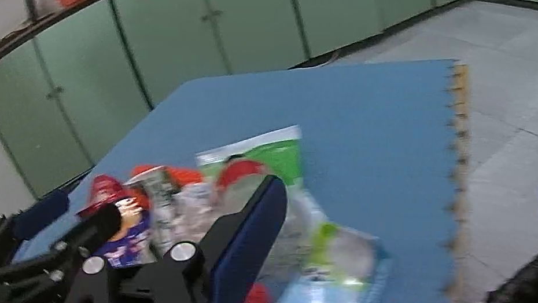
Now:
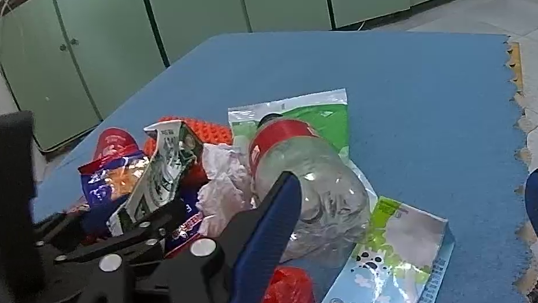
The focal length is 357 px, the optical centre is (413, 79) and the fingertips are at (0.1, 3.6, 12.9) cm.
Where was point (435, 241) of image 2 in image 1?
[371, 256]
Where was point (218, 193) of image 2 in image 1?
[188, 227]
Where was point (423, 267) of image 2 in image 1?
[360, 279]
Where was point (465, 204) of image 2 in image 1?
[402, 222]
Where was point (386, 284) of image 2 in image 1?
[328, 294]
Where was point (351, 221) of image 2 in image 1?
[296, 241]
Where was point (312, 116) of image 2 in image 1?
[268, 153]
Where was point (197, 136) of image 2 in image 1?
[175, 179]
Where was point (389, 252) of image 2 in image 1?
[330, 267]
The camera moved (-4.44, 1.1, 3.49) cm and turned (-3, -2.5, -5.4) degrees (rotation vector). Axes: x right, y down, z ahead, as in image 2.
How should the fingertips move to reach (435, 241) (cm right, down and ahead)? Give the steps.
Same point in image 1: (371, 256)
Lens distortion: too large to triangulate
Depth by eye ≈ 19.3 cm
Right of the camera ≈ 1.3 cm
Down from the camera ≈ 9.5 cm
Offset = (right, down, depth) − fingertips = (1.3, 9.5, 19.3) − (0.1, 3.6, 12.9) = (1.2, 5.9, 6.4) cm
Between the fingers? no
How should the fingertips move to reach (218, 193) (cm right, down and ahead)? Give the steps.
Same point in image 1: (188, 227)
Lens distortion: too large to triangulate
Depth by eye ≈ 18.6 cm
Right of the camera ≈ -11.9 cm
Down from the camera ≈ 7.0 cm
Offset = (right, down, depth) − fingertips = (-11.9, 7.0, 18.6) − (0.1, 3.6, 12.9) = (-12.0, 3.4, 5.7) cm
Between the fingers? no
